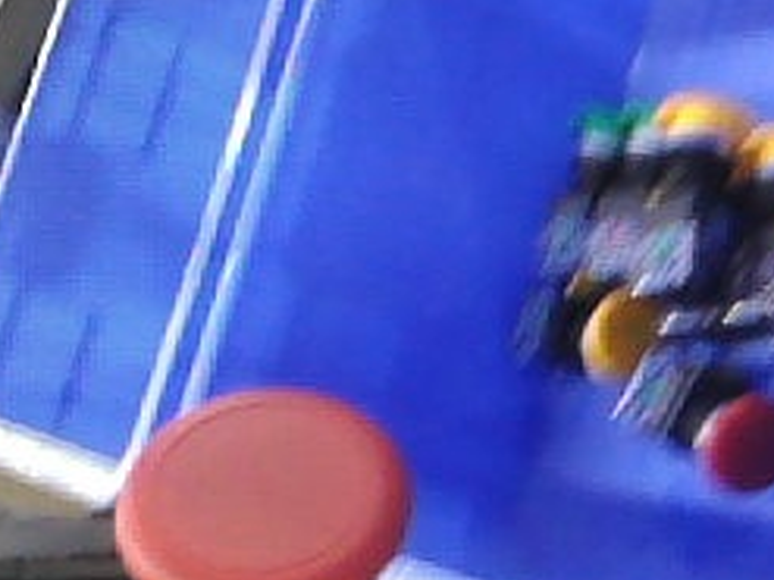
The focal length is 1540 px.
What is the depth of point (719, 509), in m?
0.591
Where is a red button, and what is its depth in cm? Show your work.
Location: (264, 509)
Edge pixels: (132, 577), (393, 446)
Apparent size = √((393 - 132)² + (577 - 446)²) = 292 px
Actual size ≈ 3.9 cm
Distance = focal length × actual size / apparent size = 1540 × 3.9 / 292 = 20.6 cm
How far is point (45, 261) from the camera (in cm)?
100.7
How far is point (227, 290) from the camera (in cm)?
62.7
